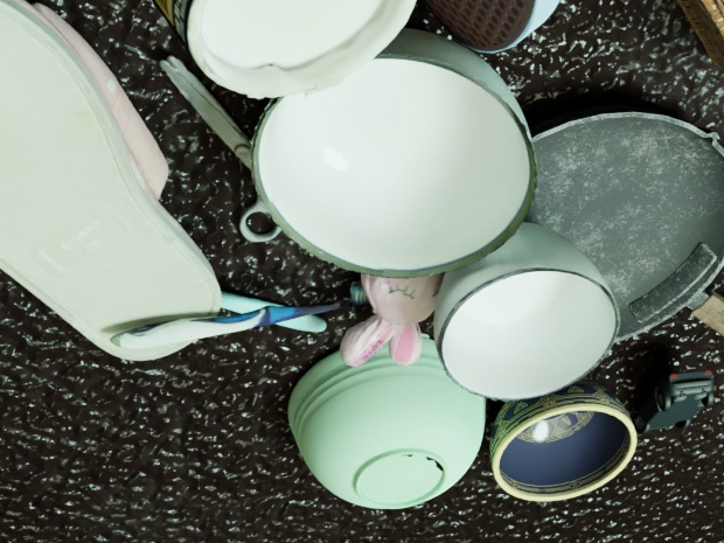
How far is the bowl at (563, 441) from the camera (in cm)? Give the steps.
Edge pixels: (489, 441), (637, 441)
Physical span ≈ 11.5 cm
Span in the image = 637 - 489 = 148 px
Focal length ≈ 1070 px
Depth = focal length · physical span / span in the image = 1070 · 11.5 / 148 = 83.1 cm
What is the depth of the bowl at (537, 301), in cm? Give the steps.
Edge pixels: (445, 370), (597, 268)
Physical span ≈ 11.6 cm
Span in the image = √((597 - 445)² + (370 - 268)²) = 183 px
Depth = focal length · physical span / span in the image = 1070 · 11.6 / 183 = 67.8 cm
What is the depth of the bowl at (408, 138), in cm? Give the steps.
Edge pixels: (253, 153), (533, 153)
Physical span ≈ 15.7 cm
Span in the image = 533 - 253 = 280 px
Depth = focal length · physical span / span in the image = 1070 · 15.7 / 280 = 60.0 cm
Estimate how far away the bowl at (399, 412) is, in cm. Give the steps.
Edge pixels: (288, 422), (485, 422)
Physical span ≈ 14.5 cm
Span in the image = 485 - 288 = 197 px
Depth = focal length · physical span / span in the image = 1070 · 14.5 / 197 = 78.8 cm
